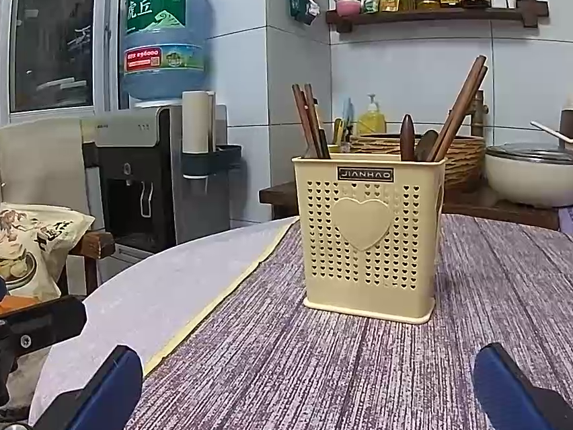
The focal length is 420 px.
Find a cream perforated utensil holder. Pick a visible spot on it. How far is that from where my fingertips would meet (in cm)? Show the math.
Where the fingertips would meet: at (310, 341), depth ~ 12.9 cm
Cream perforated utensil holder: at (368, 210), depth ~ 37.7 cm
Forward = object depth - fingertip depth = 37.7 - 12.9 = 24.8 cm
Right of the fingertips ~ 5.5 cm
Down from the fingertips ~ -5.2 cm
Straight-line distance = sqrt(forward**2 + right**2 + down**2) = sqrt(24.8**2 + 5.5**2 + (-5.2)**2) = 25.9 cm
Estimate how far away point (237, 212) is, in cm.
132.1
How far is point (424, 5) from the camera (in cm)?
116.6
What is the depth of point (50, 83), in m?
1.080
